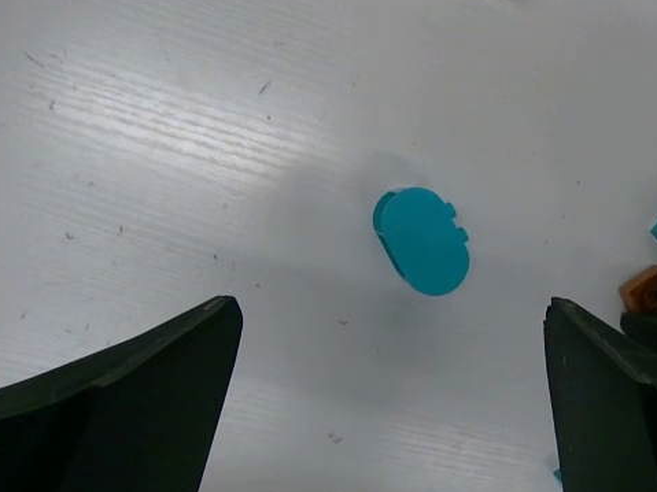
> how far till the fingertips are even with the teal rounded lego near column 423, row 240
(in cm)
I'd say 11 centimeters.
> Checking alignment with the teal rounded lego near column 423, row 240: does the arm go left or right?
The teal rounded lego near column 423, row 240? right.
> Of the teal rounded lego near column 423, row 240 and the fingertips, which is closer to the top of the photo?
The teal rounded lego near column 423, row 240 is closer to the top edge than the fingertips.
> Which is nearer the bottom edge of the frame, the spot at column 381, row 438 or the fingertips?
The spot at column 381, row 438 is nearer the bottom of the frame than the fingertips.
